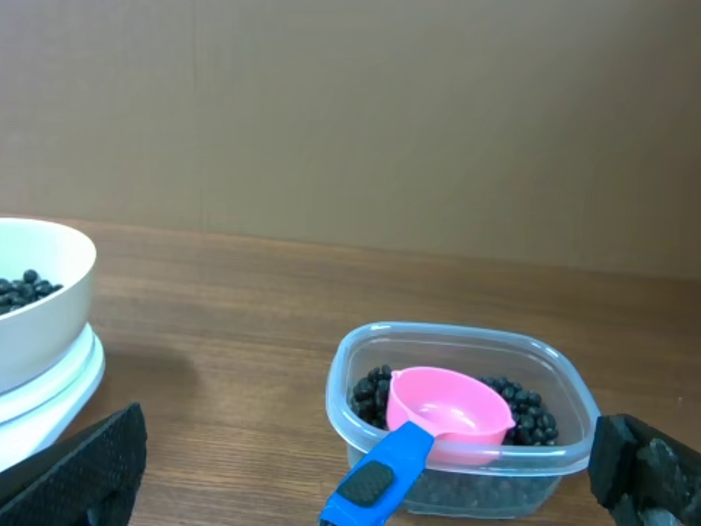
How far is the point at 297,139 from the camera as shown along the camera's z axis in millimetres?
583

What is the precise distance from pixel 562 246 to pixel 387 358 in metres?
0.388

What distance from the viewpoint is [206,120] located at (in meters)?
0.581

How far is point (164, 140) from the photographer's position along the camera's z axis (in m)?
0.596

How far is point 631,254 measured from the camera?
0.614 meters

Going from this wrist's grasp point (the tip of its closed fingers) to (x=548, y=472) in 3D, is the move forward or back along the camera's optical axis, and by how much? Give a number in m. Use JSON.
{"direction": "forward", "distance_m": 0.145}

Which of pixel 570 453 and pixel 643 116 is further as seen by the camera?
pixel 643 116

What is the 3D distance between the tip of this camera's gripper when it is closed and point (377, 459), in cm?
13.3

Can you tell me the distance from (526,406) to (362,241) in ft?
1.159

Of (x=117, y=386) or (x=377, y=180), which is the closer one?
(x=117, y=386)

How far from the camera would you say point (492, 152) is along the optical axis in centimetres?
57.1

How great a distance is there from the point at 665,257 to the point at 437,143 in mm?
350

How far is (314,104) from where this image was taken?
563 mm

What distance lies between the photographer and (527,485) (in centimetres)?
25.9

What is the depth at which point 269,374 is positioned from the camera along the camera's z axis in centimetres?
39.4

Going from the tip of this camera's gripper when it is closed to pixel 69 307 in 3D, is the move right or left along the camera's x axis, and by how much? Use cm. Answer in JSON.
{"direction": "left", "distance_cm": 18.2}

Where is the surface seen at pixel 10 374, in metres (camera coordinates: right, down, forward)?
(-0.201, 0.066, 0.290)

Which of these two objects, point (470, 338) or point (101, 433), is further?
point (470, 338)

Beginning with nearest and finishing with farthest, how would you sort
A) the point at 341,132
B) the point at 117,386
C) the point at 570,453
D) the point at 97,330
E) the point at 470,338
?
the point at 570,453, the point at 470,338, the point at 117,386, the point at 97,330, the point at 341,132

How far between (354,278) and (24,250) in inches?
12.40

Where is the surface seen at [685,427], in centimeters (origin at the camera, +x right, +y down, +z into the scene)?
(27.4, 13.4, 36.9)

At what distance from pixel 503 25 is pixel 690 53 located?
0.215 m

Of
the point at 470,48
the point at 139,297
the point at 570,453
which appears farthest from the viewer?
the point at 470,48

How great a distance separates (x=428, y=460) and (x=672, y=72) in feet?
1.753

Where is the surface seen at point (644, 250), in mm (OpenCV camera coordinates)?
(395, -17, 611)

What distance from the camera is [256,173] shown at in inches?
23.82

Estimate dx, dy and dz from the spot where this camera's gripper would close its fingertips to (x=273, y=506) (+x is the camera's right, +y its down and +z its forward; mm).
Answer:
(-51, 112, 193)
